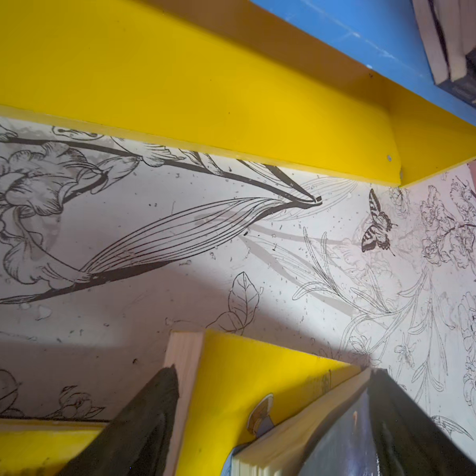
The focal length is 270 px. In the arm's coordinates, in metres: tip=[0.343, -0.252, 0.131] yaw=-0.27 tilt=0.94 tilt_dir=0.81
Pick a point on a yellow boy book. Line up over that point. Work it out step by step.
Yellow boy book: pixel (248, 382)
Where the gripper would land: (226, 374)
Error right in the picture ≈ 0.016 m
Error up in the picture ≈ -0.006 m
Picture right, in the arm's axes = (cos(yaw), sin(yaw)) = (cos(-0.27), sin(-0.27)) = (0.964, -0.267)
Picture up, in the arm's axes = (-sin(yaw), cos(yaw)) = (0.267, 0.964)
Move = error right * picture right + error up * picture up = 0.016 * (0.964, -0.267) + (-0.006) * (0.267, 0.964) = (0.014, -0.010) m
Goal = tip + move = (0.343, -0.252) + (0.014, -0.010) = (0.357, -0.262) m
Length of the move = sqrt(0.014^2 + (-0.010)^2) = 0.017 m
Lined up already (within 0.02 m)? 0.017 < 0.02, so yes
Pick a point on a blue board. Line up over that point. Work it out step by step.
Blue board: pixel (367, 28)
Where the gripper would land: (226, 374)
Error right in the picture ≈ 0.049 m
Error up in the picture ≈ 0.171 m
Picture right, in the arm's axes = (cos(yaw), sin(yaw)) = (cos(-0.27), sin(-0.27)) = (0.964, -0.267)
Picture up, in the arm's axes = (-sin(yaw), cos(yaw)) = (0.267, 0.964)
Move = error right * picture right + error up * picture up = 0.049 * (0.964, -0.267) + 0.171 * (0.267, 0.964) = (0.093, 0.152) m
Goal = tip + move = (0.343, -0.252) + (0.093, 0.152) = (0.436, -0.100) m
Length of the move = sqrt(0.093^2 + 0.152^2) = 0.178 m
Lined up already (within 0.02 m)? 0.178 >= 0.02, so no
